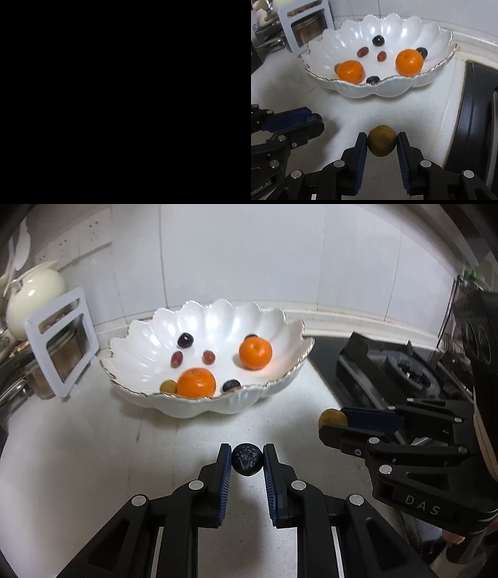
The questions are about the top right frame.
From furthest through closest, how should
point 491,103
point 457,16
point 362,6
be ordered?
point 362,6 → point 457,16 → point 491,103

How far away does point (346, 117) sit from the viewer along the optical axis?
0.695ft

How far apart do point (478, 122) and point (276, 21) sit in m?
0.59

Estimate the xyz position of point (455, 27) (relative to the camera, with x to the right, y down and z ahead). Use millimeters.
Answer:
(198, -179, 287)

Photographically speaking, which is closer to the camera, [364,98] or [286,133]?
[286,133]

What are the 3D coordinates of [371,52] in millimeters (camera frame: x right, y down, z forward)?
(-8, -109, 321)

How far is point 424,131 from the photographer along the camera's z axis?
178 millimetres

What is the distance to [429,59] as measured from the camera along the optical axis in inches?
10.20

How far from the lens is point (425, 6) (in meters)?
0.29

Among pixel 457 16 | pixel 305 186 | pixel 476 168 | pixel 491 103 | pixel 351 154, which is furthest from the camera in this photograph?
pixel 457 16

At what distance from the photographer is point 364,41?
34.4 cm

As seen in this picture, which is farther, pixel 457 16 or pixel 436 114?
pixel 457 16

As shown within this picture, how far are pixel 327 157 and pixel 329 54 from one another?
0.707 feet

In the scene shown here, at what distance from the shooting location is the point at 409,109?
0.675ft

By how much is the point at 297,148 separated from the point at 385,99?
15.6 centimetres

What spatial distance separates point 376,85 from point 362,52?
174mm

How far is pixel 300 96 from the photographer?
265 millimetres

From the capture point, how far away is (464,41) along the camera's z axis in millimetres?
283

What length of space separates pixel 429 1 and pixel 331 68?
0.923 ft

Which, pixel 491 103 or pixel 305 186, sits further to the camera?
pixel 491 103

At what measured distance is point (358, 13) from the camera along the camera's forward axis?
1.347 feet

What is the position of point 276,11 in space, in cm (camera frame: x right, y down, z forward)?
(-33.9, -29.6, 34.1)

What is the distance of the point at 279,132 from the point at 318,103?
14.3cm
